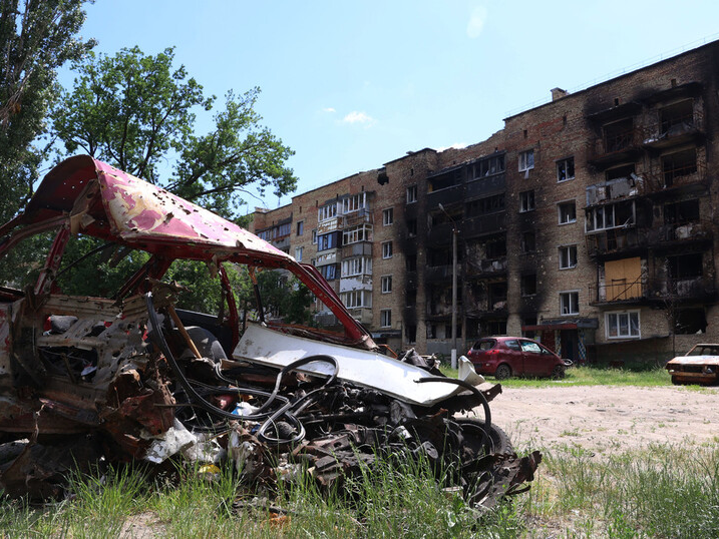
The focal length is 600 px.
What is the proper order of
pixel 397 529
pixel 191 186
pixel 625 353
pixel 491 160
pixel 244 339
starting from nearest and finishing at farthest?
pixel 397 529, pixel 244 339, pixel 191 186, pixel 625 353, pixel 491 160

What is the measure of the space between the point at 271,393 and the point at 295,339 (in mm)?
684

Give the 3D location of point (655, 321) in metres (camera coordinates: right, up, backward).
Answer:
(16.27, -2.84, -32.30)

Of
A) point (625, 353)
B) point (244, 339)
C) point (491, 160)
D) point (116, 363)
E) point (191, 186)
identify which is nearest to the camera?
point (116, 363)

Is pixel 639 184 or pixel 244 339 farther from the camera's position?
pixel 639 184

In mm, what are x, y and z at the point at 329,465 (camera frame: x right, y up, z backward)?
(-185, -1217, -3718)

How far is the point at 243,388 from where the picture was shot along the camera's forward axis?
4.71 metres

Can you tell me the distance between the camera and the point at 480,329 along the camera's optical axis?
139 ft

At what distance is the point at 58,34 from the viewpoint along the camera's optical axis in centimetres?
2067

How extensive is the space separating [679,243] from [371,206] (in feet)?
86.4

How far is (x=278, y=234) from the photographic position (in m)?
64.3

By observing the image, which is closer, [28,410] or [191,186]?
[28,410]

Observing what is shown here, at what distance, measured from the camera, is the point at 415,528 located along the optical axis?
3.15 meters

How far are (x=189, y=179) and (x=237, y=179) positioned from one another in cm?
229

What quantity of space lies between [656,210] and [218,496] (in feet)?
115

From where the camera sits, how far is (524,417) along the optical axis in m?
10.5

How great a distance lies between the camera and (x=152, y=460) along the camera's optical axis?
3889mm

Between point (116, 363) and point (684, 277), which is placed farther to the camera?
point (684, 277)

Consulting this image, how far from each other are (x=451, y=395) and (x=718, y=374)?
1820cm

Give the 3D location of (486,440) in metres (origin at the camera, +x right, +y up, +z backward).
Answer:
(0.95, -1.27, -4.42)

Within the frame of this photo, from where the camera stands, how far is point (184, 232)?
15.6 ft

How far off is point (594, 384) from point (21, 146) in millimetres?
20292

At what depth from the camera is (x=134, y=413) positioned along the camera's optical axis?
12.5 ft
